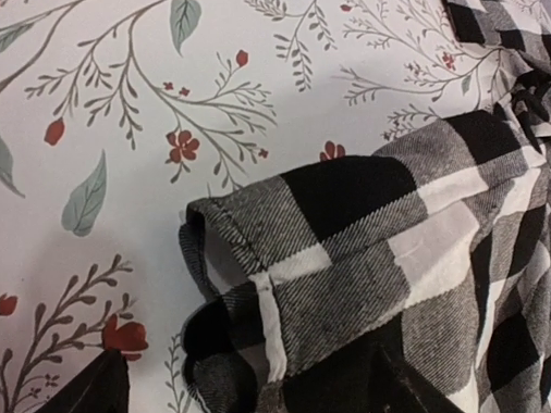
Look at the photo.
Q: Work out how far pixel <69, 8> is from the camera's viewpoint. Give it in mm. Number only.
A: 125
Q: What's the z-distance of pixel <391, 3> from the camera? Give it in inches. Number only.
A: 8.7
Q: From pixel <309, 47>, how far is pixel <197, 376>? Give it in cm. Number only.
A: 15.8
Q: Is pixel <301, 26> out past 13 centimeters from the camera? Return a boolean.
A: true
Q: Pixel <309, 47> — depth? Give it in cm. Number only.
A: 17.7
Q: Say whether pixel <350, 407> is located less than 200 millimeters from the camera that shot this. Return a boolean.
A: true
